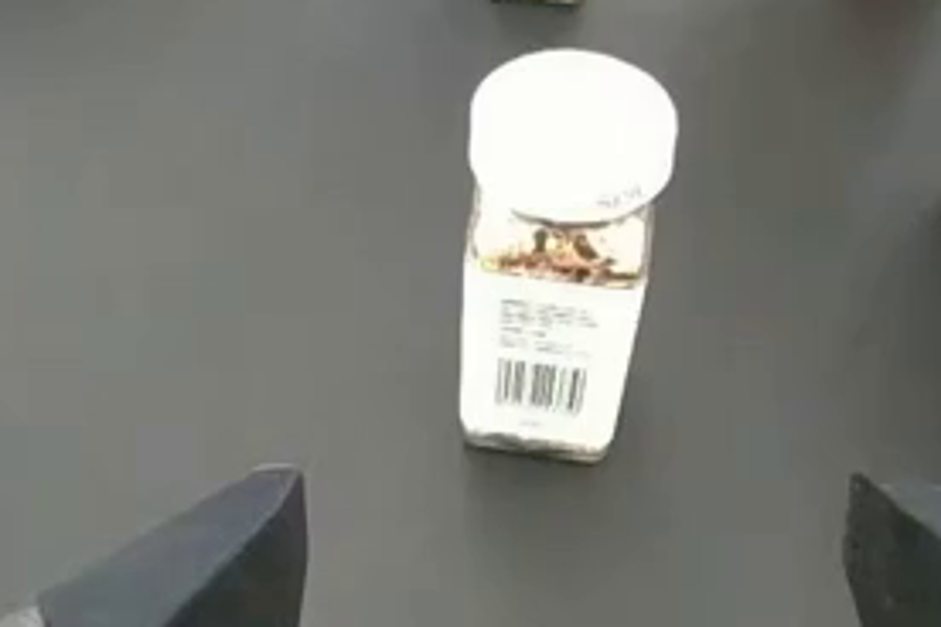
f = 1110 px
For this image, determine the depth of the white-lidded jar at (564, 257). ~24.7 centimeters
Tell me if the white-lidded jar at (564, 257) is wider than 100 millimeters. no
